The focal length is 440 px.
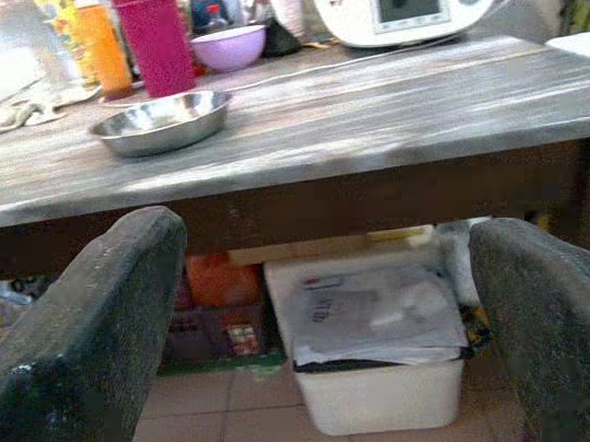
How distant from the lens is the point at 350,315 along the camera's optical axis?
2.790ft

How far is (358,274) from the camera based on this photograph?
3.086ft

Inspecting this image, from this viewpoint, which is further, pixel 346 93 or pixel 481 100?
pixel 346 93

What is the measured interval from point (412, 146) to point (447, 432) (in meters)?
0.75

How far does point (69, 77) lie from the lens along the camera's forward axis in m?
0.98

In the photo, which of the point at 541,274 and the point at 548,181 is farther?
the point at 548,181

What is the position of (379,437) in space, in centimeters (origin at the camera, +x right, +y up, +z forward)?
(17.1, -43.9, 91.3)

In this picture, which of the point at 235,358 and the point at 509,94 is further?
the point at 235,358

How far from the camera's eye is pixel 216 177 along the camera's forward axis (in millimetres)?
372

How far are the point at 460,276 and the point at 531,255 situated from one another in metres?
0.85

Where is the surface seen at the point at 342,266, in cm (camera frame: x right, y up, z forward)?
(10.0, -9.6, 95.5)

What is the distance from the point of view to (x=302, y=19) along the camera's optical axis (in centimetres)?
90.3

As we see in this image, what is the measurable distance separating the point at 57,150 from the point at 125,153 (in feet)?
0.49

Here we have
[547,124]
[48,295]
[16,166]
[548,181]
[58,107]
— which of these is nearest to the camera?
[48,295]

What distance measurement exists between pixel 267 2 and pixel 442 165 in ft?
2.15

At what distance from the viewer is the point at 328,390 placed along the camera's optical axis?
84.4 centimetres

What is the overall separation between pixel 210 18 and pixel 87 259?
91.2cm

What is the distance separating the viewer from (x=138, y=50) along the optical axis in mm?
703

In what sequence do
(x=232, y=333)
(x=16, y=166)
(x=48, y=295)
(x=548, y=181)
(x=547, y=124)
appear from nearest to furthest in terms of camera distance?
(x=48, y=295)
(x=547, y=124)
(x=548, y=181)
(x=16, y=166)
(x=232, y=333)

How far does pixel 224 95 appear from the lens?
1.644 feet

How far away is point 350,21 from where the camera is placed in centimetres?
68.9

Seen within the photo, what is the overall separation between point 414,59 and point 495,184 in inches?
11.58

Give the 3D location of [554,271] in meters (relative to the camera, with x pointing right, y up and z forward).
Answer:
(0.043, -0.008, 0.073)
